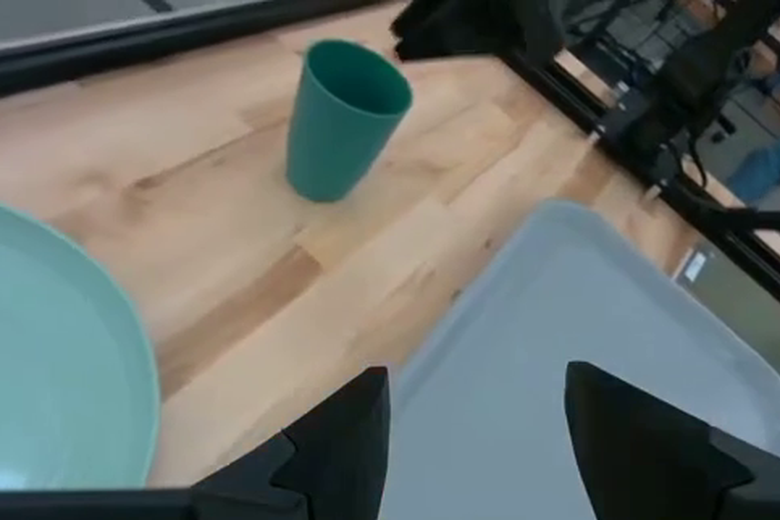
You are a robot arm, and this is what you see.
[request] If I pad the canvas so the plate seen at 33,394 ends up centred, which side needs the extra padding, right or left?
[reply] left
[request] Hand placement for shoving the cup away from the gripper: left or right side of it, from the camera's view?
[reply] right
